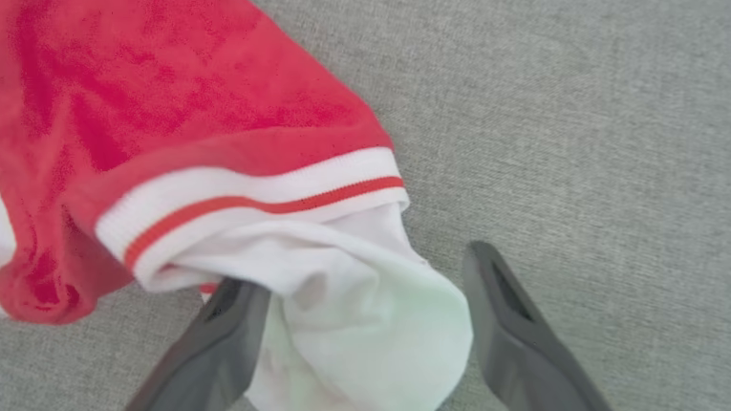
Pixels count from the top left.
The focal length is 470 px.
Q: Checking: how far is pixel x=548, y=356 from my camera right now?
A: Approximately 78 mm.
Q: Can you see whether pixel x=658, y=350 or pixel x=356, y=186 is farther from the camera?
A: Pixel x=658, y=350.
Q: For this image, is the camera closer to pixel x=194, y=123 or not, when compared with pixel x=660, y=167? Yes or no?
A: Yes.
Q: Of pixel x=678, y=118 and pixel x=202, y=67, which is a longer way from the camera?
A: Pixel x=678, y=118.
